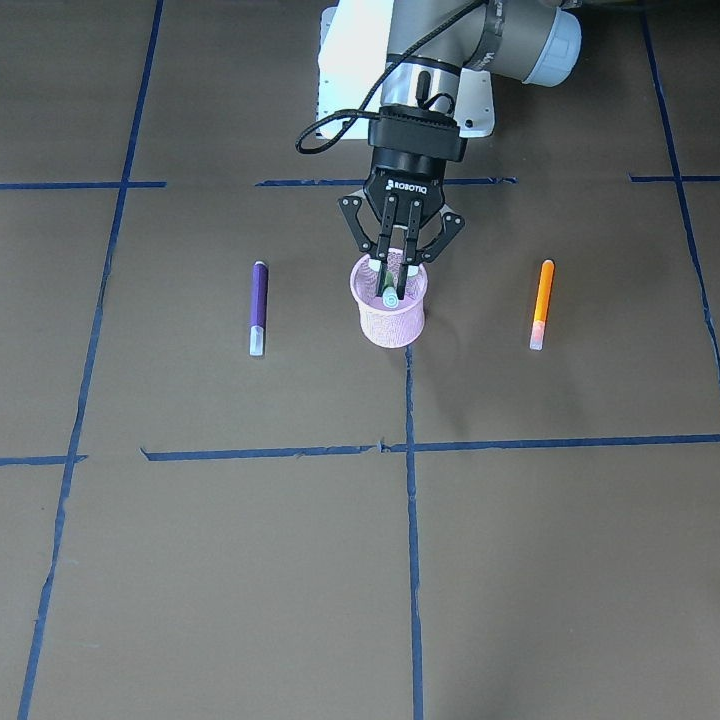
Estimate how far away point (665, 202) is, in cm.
100.6
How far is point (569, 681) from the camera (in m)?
0.739
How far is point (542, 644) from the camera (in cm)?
75.0
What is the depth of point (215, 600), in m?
0.753
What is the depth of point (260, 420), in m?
0.842
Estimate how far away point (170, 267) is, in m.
0.920
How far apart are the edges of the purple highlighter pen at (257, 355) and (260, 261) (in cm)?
13.2
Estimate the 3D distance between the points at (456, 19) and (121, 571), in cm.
67.3
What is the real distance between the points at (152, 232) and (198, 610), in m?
0.505
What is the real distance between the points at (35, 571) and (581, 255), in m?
0.768
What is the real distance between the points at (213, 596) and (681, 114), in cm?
94.3
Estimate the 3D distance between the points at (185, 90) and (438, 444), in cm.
68.0
